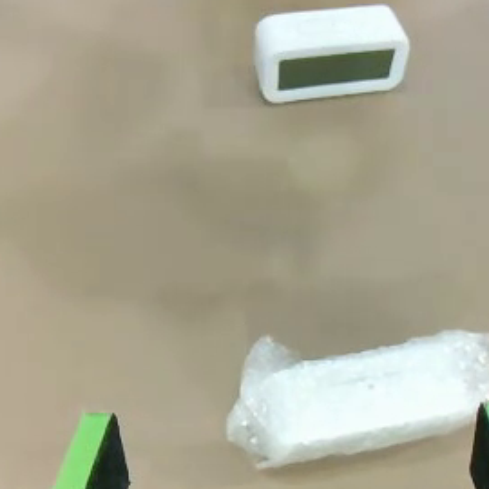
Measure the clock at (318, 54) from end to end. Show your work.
True size ≈ 14.0 cm
Edges: (255, 60), (408, 46)
Size in the image = √((408 − 255)² + (60 − 46)²) = 154 px
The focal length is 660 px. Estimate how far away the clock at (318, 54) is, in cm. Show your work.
Distance from the camera = focal length × true size / size in the image = 660 × 14.0 / 154 = 60.0 cm
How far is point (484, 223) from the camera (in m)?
0.564
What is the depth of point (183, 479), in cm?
44.7
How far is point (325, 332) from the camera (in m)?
0.508
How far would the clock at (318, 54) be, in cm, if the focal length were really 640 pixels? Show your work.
Distance from the camera = focal length × true size / size in the image = 640 × 14.0 / 154 = 58.2 cm
